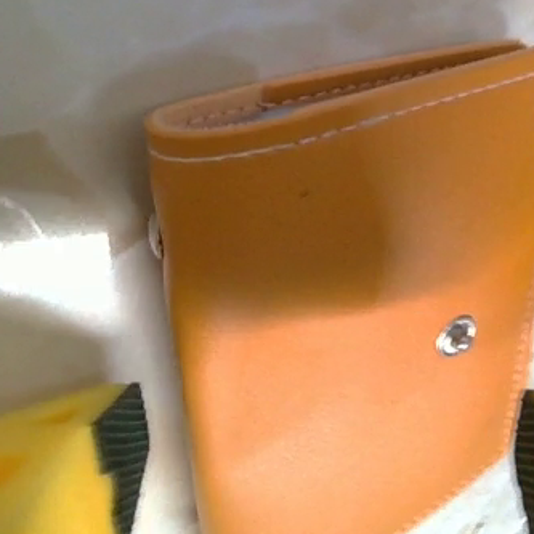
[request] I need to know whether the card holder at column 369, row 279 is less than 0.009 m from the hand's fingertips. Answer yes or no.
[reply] No.
